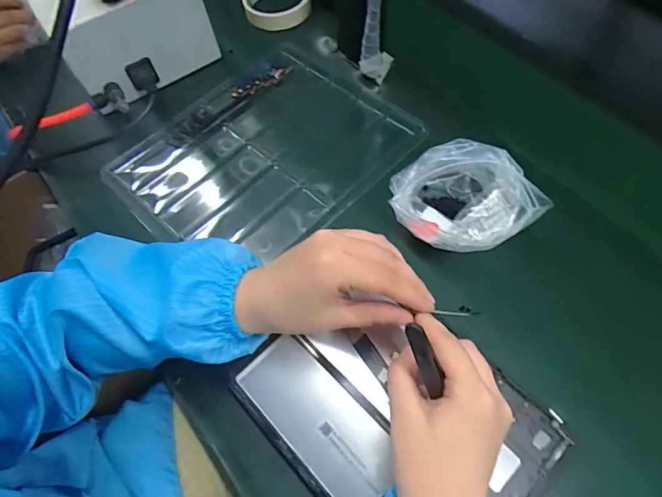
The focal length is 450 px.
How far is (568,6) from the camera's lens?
61.4 cm

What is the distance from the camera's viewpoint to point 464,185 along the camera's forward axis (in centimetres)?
43.4

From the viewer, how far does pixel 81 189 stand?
1.621 ft

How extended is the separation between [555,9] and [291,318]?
0.597 meters

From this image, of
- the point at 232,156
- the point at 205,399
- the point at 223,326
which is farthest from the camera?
the point at 232,156

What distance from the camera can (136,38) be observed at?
1.557 feet

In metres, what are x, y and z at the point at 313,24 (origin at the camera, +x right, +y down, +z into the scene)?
(-0.022, -0.283, 0.567)

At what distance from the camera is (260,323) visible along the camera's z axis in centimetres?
30.7

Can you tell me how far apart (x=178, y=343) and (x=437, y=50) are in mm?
412

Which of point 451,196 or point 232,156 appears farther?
point 232,156

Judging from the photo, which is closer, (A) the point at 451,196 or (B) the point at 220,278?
(B) the point at 220,278

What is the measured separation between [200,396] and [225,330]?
0.093 m

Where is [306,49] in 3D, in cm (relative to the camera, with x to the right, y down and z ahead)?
(-3.0, -24.6, 55.3)

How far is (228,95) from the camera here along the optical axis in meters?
0.522

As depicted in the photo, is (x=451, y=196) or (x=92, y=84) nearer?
(x=451, y=196)

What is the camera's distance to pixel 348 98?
506 millimetres

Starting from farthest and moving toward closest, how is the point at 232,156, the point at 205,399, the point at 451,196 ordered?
the point at 232,156
the point at 451,196
the point at 205,399

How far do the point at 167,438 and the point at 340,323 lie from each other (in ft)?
1.140

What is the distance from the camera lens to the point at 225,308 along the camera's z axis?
0.309 meters

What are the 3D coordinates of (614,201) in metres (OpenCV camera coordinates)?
(0.265, -0.044, 0.421)

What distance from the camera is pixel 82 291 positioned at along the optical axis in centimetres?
33.1

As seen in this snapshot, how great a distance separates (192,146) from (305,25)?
22.0 centimetres
